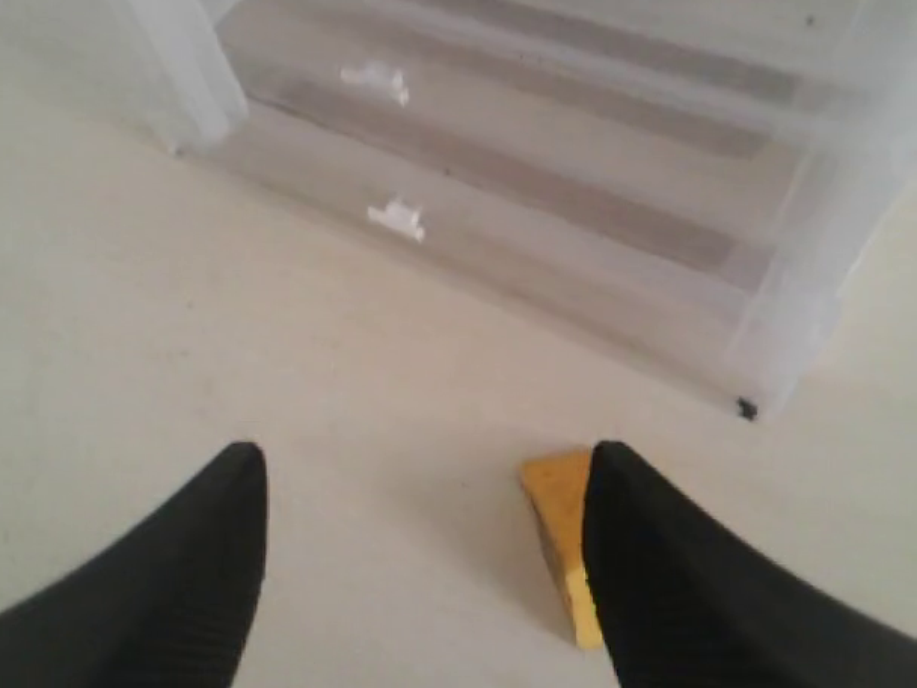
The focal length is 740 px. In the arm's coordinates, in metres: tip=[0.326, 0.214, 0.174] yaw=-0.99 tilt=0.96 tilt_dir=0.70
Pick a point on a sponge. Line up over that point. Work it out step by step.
Sponge: pixel (563, 545)
Where the gripper would land: (501, 659)
Offset right in the image ≈ 0.025 m
Offset up in the image ≈ 0.030 m
Image right, in the arm's axes = (cos(yaw), sin(yaw)) = (cos(-0.99), sin(-0.99)) = (0.549, -0.836)
Image up, in the arm's axes = (-sin(yaw), cos(yaw)) = (0.836, 0.549)
Move = offset right * image right + offset up * image up = 0.025 * (0.549, -0.836) + 0.030 * (0.836, 0.549) = (0.039, -0.004) m
Goal = tip + move = (0.326, 0.214) + (0.039, -0.004) = (0.365, 0.210) m
Length of the move = sqrt(0.039^2 + (-0.004)^2) = 0.039 m
Already lined up (within 0.02 m)? 0.039 >= 0.02, so no
